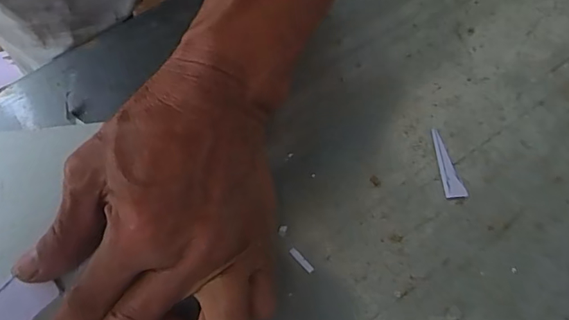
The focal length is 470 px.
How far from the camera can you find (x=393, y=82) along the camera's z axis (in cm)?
27.8

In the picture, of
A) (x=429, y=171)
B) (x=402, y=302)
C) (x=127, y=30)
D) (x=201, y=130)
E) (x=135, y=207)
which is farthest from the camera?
(x=127, y=30)

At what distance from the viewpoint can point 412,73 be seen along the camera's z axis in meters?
0.280

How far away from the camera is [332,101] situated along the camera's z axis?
0.901ft

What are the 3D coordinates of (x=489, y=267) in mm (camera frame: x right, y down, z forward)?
(104, 54, 239)

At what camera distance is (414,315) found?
231 mm

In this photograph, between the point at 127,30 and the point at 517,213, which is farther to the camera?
the point at 127,30

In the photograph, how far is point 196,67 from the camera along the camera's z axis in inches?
8.53

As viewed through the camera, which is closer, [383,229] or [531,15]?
[383,229]

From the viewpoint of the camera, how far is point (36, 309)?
0.225m

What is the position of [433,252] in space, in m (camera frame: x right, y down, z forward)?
(0.076, 0.047, 0.242)

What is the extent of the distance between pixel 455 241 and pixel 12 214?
9.05 inches

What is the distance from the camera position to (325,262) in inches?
9.48

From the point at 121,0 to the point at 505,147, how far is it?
1.169ft

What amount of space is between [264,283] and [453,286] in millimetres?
97

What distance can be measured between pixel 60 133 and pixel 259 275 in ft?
0.470

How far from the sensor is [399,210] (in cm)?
24.9

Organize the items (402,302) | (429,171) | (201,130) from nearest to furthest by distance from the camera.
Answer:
1. (201,130)
2. (402,302)
3. (429,171)

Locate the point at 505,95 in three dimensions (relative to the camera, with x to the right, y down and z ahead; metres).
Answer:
(0.129, -0.038, 0.276)

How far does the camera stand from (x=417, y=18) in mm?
295

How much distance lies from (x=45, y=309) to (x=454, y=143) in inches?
8.94

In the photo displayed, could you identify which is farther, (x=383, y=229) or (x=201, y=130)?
(x=383, y=229)

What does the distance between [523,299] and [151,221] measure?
7.18 inches
